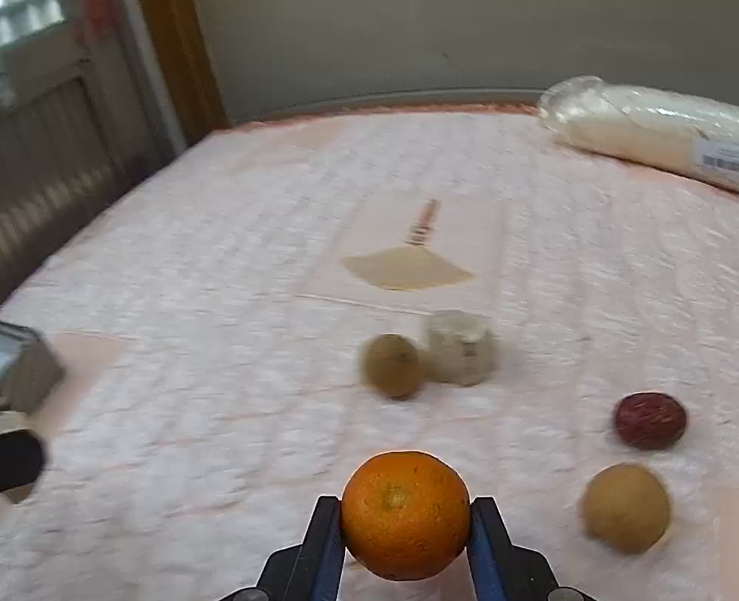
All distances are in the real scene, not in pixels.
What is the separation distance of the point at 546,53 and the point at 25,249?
764 mm

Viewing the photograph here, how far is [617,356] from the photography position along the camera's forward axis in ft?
0.579

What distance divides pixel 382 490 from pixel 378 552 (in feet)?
0.050

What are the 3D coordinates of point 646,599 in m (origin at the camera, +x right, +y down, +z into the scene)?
(0.081, 0.083, 0.097)

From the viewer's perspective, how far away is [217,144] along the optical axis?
61.0 cm

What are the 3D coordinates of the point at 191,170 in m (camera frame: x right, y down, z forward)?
(-0.215, -0.166, 0.529)

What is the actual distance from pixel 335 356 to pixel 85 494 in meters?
0.134

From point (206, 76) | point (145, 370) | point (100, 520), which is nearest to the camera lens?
point (100, 520)

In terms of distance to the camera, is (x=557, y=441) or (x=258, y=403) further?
(x=258, y=403)

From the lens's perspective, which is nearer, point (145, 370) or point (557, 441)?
point (557, 441)

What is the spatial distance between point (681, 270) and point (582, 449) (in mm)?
138

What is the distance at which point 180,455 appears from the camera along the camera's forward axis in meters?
0.179

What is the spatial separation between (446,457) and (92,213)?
2.278 feet

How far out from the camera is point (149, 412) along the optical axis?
204 mm

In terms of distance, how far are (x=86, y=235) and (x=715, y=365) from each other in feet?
1.866

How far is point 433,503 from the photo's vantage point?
10.0 cm

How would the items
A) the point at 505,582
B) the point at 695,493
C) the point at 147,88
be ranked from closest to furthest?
the point at 505,582, the point at 695,493, the point at 147,88

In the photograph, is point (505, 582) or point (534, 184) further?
point (534, 184)

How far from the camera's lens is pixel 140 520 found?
15.5cm

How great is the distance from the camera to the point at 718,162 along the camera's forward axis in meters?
0.265

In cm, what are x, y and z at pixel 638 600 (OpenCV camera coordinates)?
(7.9, 8.3, 9.8)

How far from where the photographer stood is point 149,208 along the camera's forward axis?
0.454 meters

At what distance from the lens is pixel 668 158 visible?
294 millimetres
